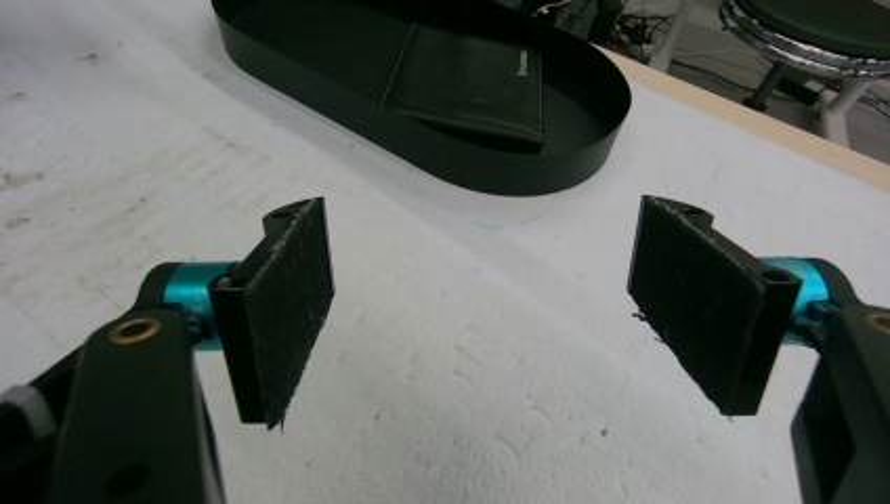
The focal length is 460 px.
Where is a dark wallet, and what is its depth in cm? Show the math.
Position in the image: (464, 82)
Endpoints: (392, 72), (540, 104)
Span in pixels = √((540 − 392)² + (104 − 72)²) = 151 px
Actual span ≈ 9.5 cm
Depth = focal length × actual span / span in pixels = 460 × 9.5 / 151 = 28.9 cm
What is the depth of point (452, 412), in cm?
17.4
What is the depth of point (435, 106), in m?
0.271
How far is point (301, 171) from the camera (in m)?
0.248
